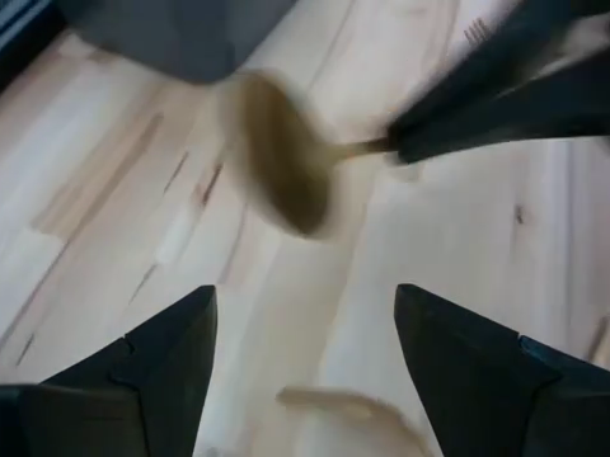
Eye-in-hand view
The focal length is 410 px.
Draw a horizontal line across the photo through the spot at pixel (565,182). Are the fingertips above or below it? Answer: Below.
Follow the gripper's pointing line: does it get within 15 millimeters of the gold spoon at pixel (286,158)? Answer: No.
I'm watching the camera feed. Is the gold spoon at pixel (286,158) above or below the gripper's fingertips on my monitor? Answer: Above.
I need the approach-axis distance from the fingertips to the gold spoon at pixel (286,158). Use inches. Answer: 1
